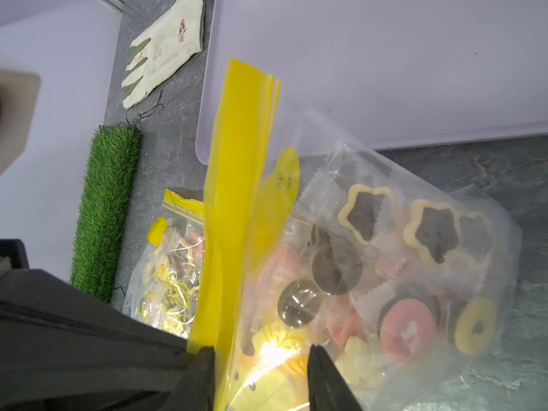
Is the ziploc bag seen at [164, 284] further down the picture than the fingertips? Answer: No.
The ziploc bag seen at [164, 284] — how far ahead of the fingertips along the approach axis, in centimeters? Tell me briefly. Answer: Looks like 19.6cm.
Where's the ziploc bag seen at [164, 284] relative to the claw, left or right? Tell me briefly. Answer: The answer is left.
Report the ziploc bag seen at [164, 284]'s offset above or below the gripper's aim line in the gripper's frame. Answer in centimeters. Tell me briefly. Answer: It's 13.7cm down in the gripper's frame.
